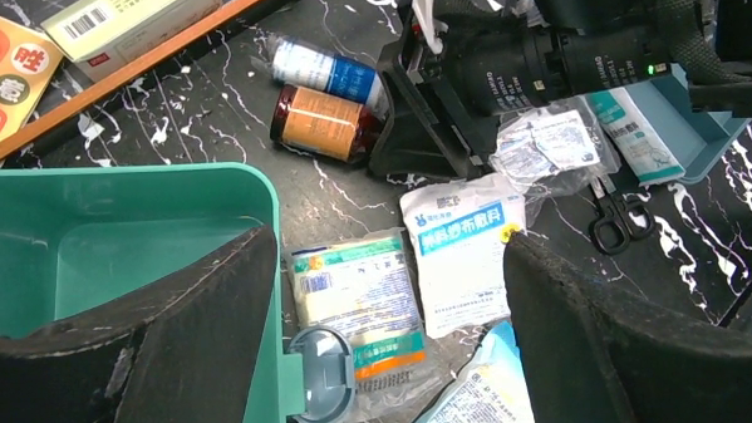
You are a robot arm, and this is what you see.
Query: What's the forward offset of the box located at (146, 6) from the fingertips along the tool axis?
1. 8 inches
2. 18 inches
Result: 1
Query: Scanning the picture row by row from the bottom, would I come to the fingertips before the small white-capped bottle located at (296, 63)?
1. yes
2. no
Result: 1
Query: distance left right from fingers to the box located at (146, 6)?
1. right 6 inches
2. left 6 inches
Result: 2
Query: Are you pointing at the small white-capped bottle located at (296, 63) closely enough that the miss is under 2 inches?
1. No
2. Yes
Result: 1
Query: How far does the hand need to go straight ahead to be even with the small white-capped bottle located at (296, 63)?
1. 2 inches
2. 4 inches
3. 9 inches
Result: 3
